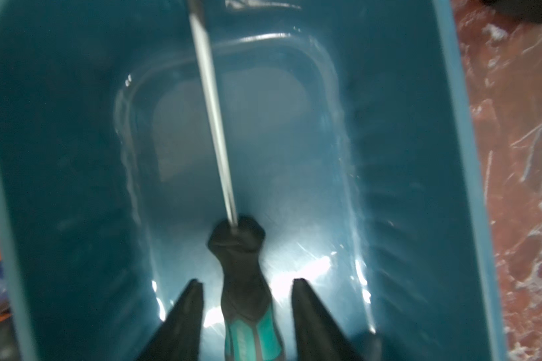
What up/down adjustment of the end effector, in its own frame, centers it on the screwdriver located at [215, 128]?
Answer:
4.5 centimeters up.
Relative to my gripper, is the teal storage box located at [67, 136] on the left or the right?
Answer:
Left.
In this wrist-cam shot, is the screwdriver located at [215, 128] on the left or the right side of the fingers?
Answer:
Left.
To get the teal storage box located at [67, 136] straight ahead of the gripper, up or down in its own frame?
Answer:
Up.
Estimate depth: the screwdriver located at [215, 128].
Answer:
13.0 centimeters.
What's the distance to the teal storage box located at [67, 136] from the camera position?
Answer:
10.2 centimeters.
